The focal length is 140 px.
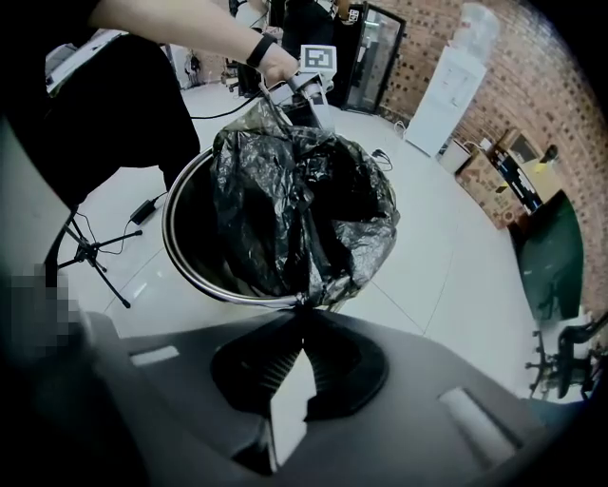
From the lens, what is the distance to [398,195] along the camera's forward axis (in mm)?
582

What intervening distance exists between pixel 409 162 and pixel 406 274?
2.604 ft

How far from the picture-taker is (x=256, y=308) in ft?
1.135

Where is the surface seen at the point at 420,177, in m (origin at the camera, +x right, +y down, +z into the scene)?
(0.701, -0.367, 0.690)

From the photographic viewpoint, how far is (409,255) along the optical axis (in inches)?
17.64

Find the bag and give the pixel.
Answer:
[305, 209]

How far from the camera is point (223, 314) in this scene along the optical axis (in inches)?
12.86

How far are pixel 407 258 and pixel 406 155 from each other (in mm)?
815

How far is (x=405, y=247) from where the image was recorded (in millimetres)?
460

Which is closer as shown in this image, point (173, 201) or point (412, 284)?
point (173, 201)

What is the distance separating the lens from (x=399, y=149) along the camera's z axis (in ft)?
2.696

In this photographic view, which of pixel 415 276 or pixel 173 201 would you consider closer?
pixel 173 201

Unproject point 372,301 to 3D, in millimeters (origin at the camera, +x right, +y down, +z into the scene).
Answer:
(198, 182, 373)

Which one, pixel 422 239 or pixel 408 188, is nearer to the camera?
pixel 422 239

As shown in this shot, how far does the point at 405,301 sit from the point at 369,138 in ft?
3.326

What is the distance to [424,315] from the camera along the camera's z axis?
35.3 cm

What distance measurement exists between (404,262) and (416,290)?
0.106 metres

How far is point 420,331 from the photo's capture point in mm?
330
